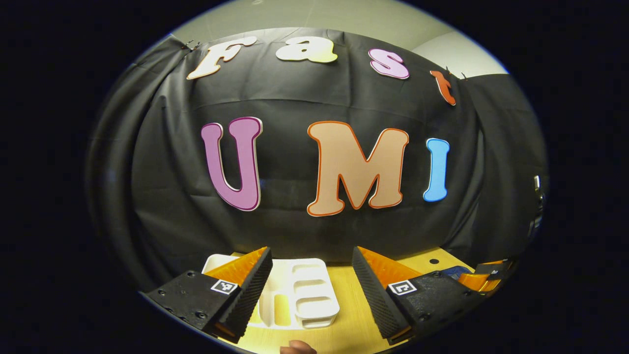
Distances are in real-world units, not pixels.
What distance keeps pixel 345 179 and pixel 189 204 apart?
0.56 metres

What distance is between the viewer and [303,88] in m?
0.41

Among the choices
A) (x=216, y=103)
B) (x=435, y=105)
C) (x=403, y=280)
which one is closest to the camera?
(x=403, y=280)

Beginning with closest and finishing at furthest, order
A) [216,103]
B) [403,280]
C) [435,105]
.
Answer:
1. [403,280]
2. [216,103]
3. [435,105]

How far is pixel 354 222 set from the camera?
49.1cm

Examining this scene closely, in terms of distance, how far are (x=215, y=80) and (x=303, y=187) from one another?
533mm

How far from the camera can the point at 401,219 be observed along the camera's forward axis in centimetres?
51.2

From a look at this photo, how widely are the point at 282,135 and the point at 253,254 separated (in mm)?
373

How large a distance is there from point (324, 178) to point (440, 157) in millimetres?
510

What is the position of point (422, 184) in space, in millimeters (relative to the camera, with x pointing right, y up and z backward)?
(407, -23, -501)

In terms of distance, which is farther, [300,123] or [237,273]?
[300,123]

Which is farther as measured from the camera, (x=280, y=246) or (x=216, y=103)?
(x=280, y=246)

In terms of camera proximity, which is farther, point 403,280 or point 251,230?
point 251,230

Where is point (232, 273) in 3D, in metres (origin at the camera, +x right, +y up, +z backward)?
(-0.058, -0.075, -0.079)

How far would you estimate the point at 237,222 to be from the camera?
18.92 inches

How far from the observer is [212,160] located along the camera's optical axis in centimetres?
40.9

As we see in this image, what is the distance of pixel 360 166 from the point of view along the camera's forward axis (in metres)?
0.45

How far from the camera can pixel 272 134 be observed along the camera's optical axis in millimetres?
415

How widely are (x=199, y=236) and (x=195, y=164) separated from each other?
331mm

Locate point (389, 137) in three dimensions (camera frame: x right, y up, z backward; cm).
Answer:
(23.9, 15.3, -45.1)

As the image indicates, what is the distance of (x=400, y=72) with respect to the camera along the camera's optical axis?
43.3 cm

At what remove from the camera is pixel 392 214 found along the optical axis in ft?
1.65

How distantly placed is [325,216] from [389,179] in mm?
248
